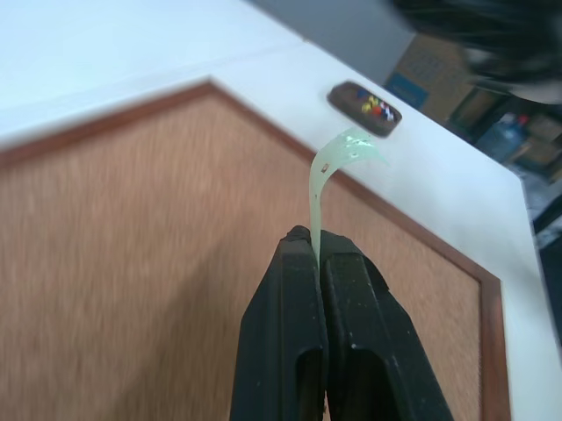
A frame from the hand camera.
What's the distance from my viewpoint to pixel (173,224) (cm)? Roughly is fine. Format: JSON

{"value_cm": 18}

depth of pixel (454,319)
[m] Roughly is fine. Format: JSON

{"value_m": 0.22}

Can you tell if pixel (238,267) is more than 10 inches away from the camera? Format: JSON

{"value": false}

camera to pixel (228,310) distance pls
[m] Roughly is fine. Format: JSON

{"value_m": 0.16}

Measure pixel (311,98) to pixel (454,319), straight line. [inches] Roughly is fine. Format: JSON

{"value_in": 12}

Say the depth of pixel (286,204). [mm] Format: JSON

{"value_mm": 236}

